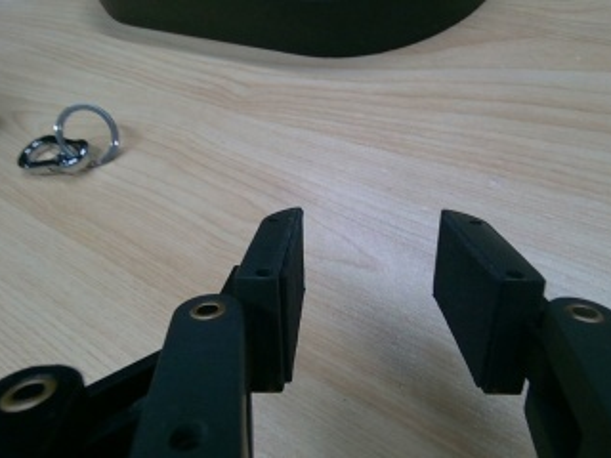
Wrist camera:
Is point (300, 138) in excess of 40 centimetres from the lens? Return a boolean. False
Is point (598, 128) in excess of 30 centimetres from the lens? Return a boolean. False
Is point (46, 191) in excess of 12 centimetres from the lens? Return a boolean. True
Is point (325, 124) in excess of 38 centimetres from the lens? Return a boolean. False
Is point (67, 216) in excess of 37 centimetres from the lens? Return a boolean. False
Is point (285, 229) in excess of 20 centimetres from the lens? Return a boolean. False
